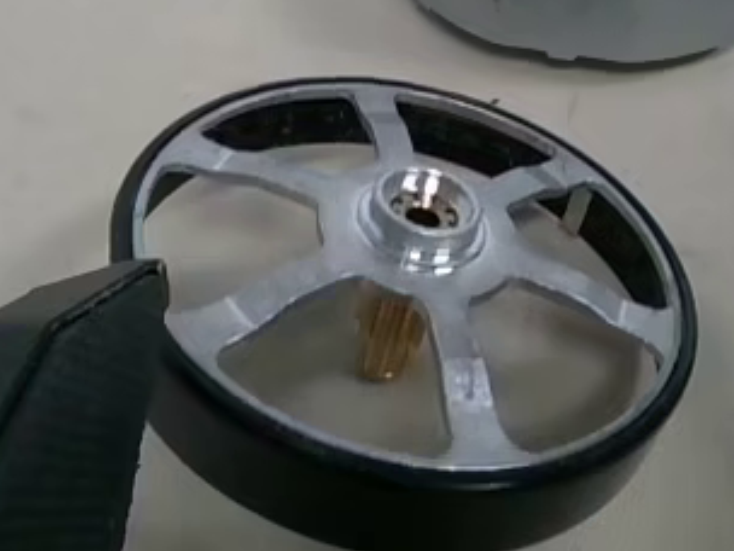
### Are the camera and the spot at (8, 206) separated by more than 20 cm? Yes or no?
no

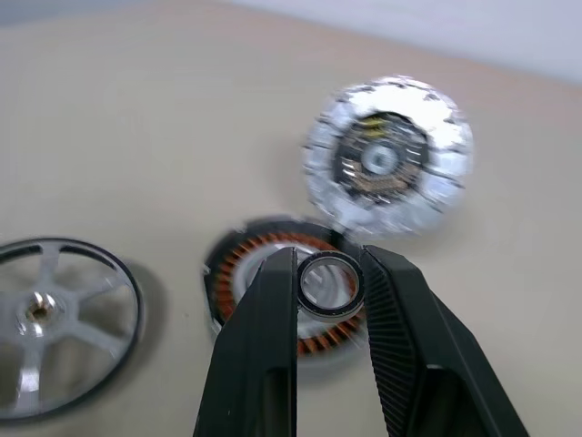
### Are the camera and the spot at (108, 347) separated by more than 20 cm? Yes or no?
no

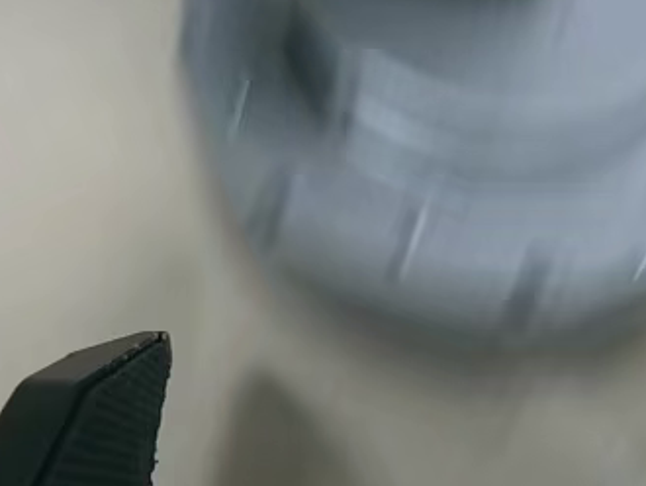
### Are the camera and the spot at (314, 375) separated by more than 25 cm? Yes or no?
no

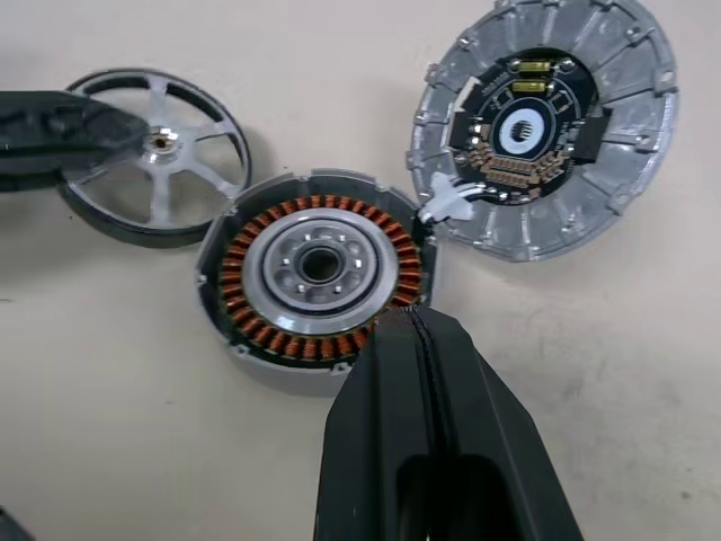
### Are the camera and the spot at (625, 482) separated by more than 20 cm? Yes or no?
no

